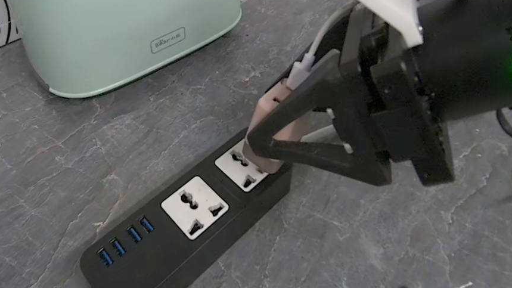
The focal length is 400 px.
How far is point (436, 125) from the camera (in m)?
0.182
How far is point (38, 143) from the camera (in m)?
0.354
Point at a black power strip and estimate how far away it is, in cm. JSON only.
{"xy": [182, 228], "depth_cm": 25.7}
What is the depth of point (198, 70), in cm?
41.5
